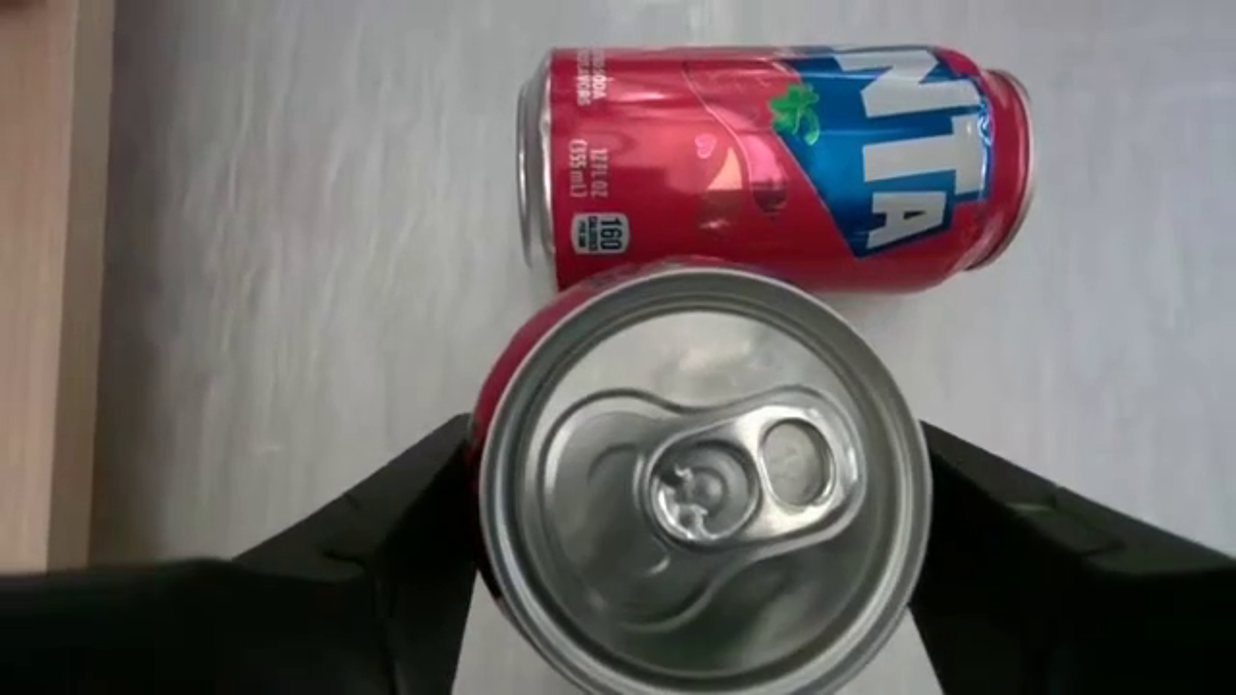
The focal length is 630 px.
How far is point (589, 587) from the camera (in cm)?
7.7
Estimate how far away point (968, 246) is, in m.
0.148
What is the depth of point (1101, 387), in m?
0.202
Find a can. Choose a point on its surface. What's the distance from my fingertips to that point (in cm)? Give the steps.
Where the fingertips would meet: pixel (676, 455), depth ≈ 10.9 cm
Can: pixel (825, 165), depth ≈ 14.0 cm
Ahead = object depth − fingertip depth = 14.0 − 10.9 = 3.1 cm
Right of the fingertips ≈ 3.6 cm
Down from the fingertips ≈ -5.9 cm
Straight-line distance = √(ahead² + right² + down²) = √(3.1² + 3.6² + (-5.9)²) = 7.6 cm
